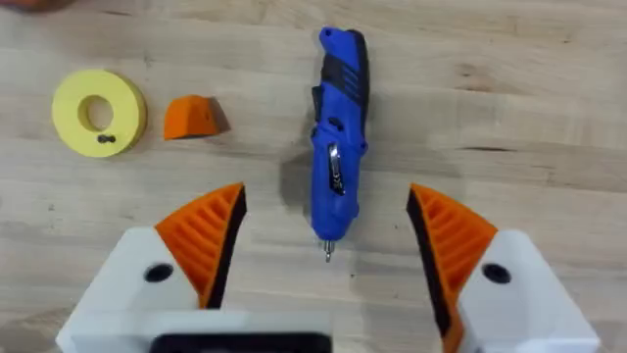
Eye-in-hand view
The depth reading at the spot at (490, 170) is thirty-eight centimetres.
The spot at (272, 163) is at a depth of thirty-eight centimetres.
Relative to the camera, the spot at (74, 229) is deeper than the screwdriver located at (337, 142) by six centimetres.
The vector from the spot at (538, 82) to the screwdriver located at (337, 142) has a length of twenty-two centimetres.
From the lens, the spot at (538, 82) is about thirty-seven centimetres away.
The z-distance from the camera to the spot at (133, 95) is thirty-six centimetres.
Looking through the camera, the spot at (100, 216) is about thirty-nine centimetres away.
